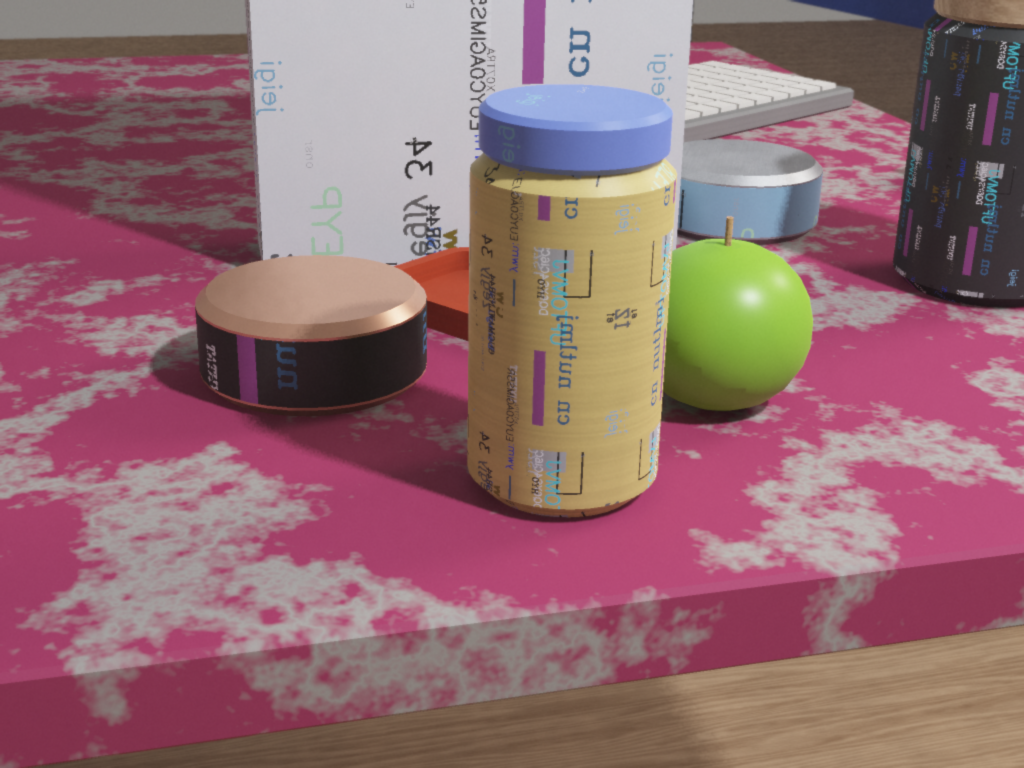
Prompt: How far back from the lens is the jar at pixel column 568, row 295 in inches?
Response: 15.7 inches

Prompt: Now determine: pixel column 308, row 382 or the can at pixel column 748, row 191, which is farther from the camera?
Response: The can at pixel column 748, row 191

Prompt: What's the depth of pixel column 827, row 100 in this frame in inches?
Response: 38.5 inches

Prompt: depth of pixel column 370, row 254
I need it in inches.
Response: 25.4 inches

